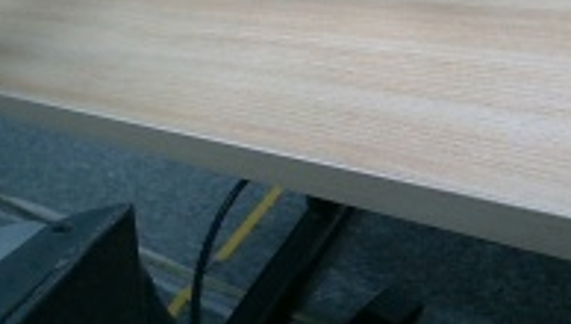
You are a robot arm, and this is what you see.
What's the distance to the point at [298, 39] from the camera position (inches)? No need to be exact. -> Depth: 8in.
Range to the point at [360, 33] (inches)? No need to be exact. -> Approximately 8in.
Distance of the point at [392, 30] from camera < 10in? -> yes
